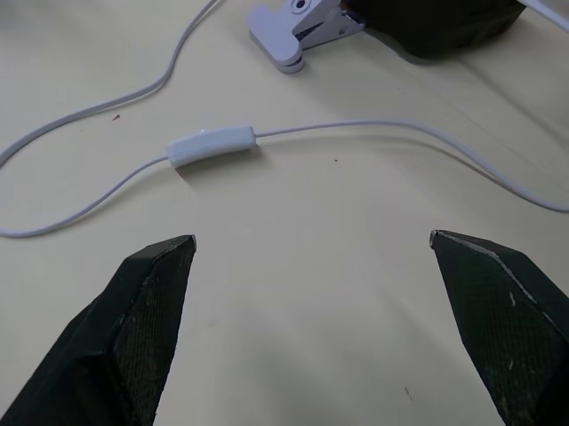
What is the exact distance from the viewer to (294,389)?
14.3 cm

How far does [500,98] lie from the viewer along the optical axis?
0.288 meters

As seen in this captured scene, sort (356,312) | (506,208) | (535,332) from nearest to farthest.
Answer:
(535,332), (356,312), (506,208)

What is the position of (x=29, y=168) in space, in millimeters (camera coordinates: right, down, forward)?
(-164, -29, 228)

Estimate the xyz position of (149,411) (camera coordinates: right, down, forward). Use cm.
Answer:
(-2.6, 4.0, 7.0)

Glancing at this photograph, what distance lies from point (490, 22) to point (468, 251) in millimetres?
300

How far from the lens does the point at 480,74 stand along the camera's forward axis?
30.1 cm

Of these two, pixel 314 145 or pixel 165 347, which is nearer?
pixel 165 347

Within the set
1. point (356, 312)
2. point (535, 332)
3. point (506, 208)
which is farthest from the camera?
point (506, 208)

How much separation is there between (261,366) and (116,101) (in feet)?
0.721

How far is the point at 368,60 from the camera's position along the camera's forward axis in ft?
0.989

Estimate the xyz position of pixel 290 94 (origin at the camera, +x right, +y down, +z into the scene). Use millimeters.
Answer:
(8, -93, 275)

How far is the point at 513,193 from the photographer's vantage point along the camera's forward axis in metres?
0.239

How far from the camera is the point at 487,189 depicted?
23.8 centimetres

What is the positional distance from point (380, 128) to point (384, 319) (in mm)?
150

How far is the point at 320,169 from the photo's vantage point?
23.7cm

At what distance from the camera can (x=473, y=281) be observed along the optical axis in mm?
81

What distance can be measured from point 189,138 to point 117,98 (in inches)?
3.30

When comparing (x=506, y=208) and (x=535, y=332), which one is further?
(x=506, y=208)

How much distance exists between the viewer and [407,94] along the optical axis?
0.927 feet

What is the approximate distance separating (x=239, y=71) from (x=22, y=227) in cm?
19.1

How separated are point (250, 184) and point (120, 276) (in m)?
0.161

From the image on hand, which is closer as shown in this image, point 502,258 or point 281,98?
point 502,258
